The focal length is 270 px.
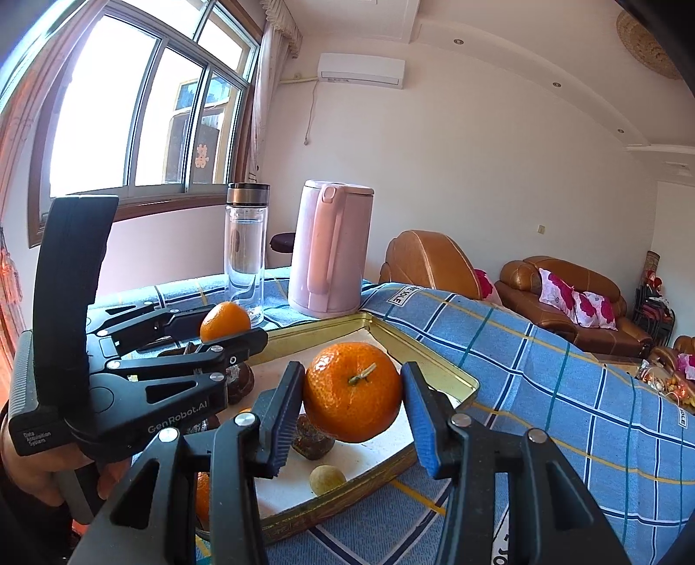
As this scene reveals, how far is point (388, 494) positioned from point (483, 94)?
3.016m

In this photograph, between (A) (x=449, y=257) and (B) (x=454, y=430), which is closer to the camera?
(B) (x=454, y=430)

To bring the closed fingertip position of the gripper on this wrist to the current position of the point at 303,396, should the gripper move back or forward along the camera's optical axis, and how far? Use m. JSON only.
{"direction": "back", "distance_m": 0.025}

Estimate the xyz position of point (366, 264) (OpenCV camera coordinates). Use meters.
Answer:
(0.156, -0.333, 2.566)

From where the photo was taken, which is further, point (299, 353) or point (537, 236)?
point (537, 236)

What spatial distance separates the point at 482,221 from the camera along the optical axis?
7.543 feet

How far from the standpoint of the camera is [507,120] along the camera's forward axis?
1881mm

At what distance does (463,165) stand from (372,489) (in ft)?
8.637

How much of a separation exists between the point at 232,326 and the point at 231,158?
220.8 centimetres

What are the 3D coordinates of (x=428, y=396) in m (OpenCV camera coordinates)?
(0.027, 0.034, 0.087)

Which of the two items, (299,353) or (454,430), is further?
(299,353)

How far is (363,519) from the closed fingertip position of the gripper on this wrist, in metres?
0.129

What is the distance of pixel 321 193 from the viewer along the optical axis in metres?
0.340

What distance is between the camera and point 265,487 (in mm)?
157

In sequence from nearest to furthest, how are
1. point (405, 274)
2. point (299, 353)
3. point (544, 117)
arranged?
point (299, 353), point (405, 274), point (544, 117)

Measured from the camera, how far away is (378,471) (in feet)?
0.499

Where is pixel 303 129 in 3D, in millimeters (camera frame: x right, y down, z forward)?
(-447, -1600, 2124)

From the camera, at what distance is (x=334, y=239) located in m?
0.366

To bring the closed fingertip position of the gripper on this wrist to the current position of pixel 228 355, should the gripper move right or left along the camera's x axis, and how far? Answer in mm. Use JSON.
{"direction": "left", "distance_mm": 72}

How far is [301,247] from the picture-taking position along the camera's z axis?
0.438 metres

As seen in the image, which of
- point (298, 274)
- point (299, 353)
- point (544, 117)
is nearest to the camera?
point (299, 353)

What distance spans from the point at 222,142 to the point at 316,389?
93.85 inches

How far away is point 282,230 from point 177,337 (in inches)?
98.88

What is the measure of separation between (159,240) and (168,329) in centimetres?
142.6

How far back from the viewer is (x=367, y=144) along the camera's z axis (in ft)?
7.054

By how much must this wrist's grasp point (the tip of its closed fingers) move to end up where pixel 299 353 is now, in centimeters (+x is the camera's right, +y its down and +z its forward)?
(-6.6, 3.1, 19.9)

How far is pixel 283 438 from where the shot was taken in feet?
0.245
